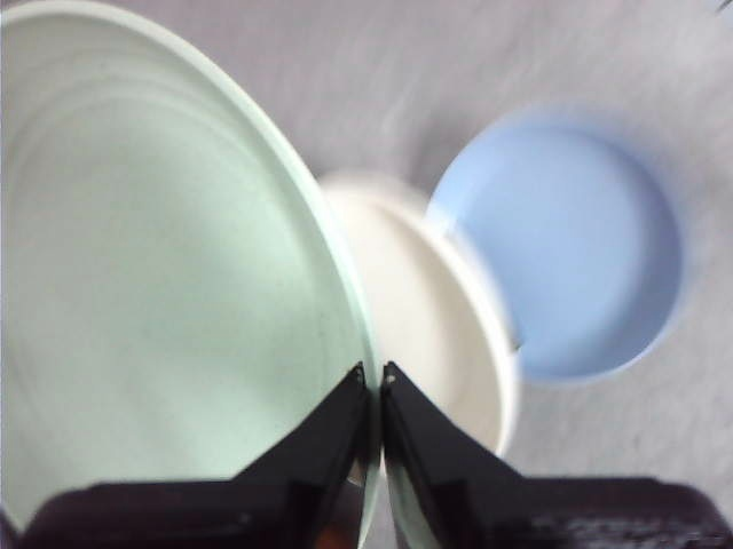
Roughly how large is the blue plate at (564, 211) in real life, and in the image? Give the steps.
Physical size ~ 18.8 cm
Edges: (501, 124), (639, 353)
Apparent size = sqrt((639 - 501)**2 + (353 - 124)**2) = 267 px
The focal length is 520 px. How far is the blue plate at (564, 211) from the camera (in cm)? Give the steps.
Distance from the camera = focal length * physical size / apparent size = 520 * 18.8 / 267 = 36.6 cm
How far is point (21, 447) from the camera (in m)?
0.18
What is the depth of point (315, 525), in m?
0.07
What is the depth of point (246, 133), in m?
0.13
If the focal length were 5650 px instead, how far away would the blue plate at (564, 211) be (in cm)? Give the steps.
Distance from the camera = focal length * physical size / apparent size = 5650 * 18.8 / 267 = 397.8 cm
